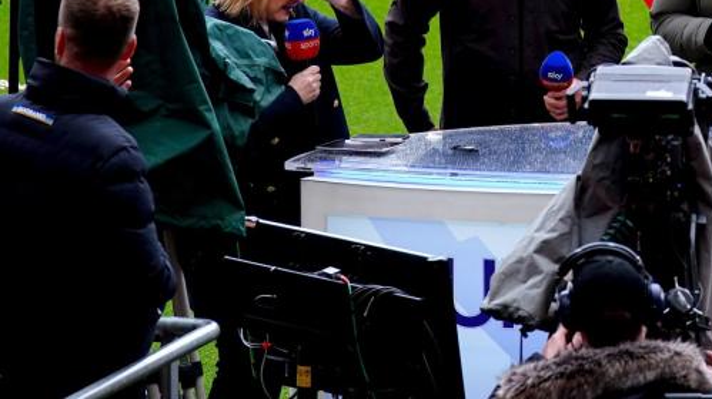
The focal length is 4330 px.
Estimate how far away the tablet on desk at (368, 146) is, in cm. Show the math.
Endpoints: (319, 146), (400, 145)
True span ≈ 25.5 cm
Apparent span = √((400 − 319)² + (146 − 145)²) = 81 px
Distance from the camera = focal length × true span ÷ apparent span = 4330 × 25.5 ÷ 81 = 1363.1 cm
